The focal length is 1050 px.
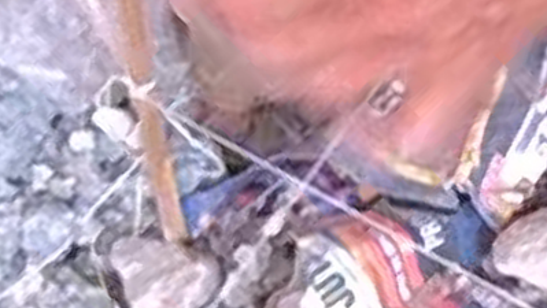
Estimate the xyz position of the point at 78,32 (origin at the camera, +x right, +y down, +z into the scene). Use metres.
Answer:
(-0.083, -0.052, 0.461)

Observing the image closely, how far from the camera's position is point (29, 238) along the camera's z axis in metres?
0.44

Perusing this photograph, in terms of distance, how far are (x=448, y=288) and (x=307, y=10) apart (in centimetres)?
14.4

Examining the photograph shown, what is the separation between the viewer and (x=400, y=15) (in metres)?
0.27

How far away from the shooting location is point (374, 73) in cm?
29.8

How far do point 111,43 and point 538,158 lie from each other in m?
0.18

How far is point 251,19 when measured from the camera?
0.28m

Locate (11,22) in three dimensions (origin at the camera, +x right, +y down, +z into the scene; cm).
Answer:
(-11.0, -5.5, 45.3)

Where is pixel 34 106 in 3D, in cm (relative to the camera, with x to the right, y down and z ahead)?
(-10.4, -2.1, 47.0)

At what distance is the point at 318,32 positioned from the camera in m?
0.28

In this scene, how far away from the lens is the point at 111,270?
0.45 metres

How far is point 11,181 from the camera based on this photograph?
1.502 ft

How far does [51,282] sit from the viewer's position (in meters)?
0.43

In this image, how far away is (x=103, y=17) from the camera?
0.44 metres

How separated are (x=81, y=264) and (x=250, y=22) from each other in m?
0.20

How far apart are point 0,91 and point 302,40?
0.23 m
